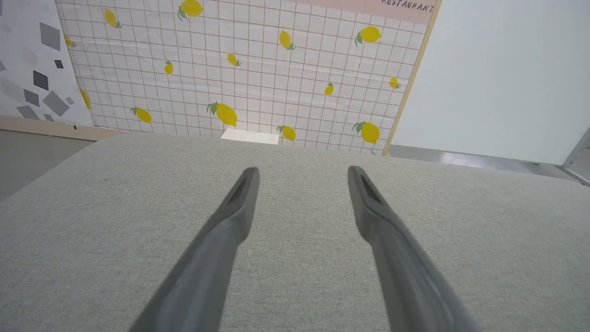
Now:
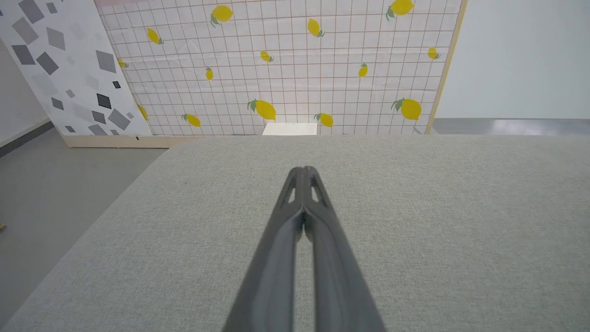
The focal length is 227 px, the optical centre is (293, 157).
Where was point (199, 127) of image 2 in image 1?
[150, 123]
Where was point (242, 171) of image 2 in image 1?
[179, 172]
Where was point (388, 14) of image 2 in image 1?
[357, 39]
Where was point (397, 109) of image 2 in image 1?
[358, 131]
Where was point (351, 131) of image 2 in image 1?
[312, 147]
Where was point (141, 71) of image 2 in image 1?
[91, 53]
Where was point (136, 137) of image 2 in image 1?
[74, 126]
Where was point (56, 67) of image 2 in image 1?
out of view
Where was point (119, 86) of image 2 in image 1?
[61, 66]
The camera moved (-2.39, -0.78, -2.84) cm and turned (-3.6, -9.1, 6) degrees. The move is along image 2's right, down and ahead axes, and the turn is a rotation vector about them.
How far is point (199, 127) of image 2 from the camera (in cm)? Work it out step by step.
Match in image 1: (150, 123)
Lens distortion: small
Without the rotation = (150, 123) rotated by (3.6, 9.1, -6) degrees = (192, 124)
Parallax in x = 192 - 199 = -7 px, too small to triangulate
Estimated depth ≈ 105.9 cm
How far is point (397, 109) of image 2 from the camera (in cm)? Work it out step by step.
Match in image 1: (358, 131)
Lens distortion: small
Without the rotation = (358, 131) rotated by (3.6, 9.1, -6) degrees = (396, 105)
Parallax in y = 105 - 109 = -4 px, too small to triangulate
Estimated depth ≈ 91.6 cm
